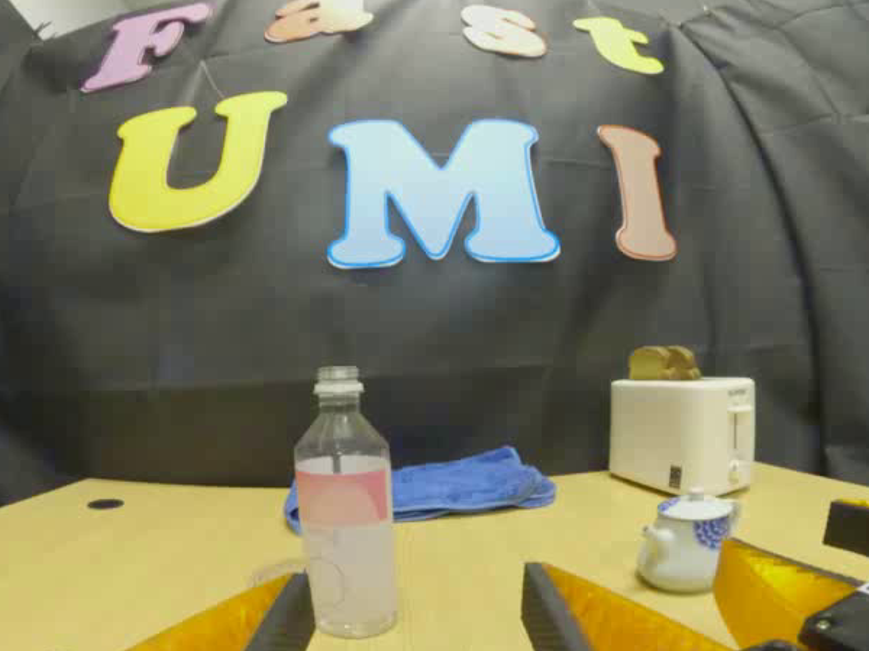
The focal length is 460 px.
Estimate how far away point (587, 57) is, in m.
0.739
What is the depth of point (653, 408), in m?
0.568
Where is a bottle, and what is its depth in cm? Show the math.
Pixel: (341, 456)
Edge pixels: (298, 504), (391, 499)
Size in pixels = sqrt((391 - 298)^2 + (504 - 499)^2) = 93 px
Actual size: about 5.9 cm
Distance = focal length * actual size / size in pixels = 460 * 5.9 / 93 = 29.2 cm
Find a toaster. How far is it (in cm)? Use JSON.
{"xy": [682, 423], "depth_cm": 50.6}
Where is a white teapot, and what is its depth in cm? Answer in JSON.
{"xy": [695, 524], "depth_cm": 28.7}
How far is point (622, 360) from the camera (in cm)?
72.3
